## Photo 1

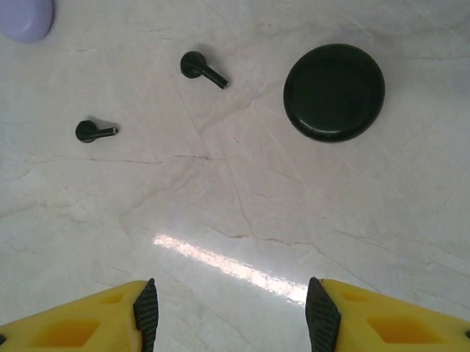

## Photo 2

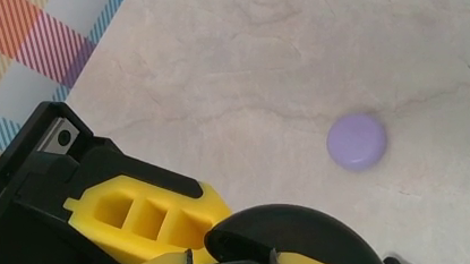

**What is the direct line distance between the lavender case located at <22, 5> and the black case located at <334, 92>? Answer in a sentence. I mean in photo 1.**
A string stretched from the lavender case located at <22, 5> to the black case located at <334, 92> would measure 22.6 centimetres.

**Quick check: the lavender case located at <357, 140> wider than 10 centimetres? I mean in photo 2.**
Nope

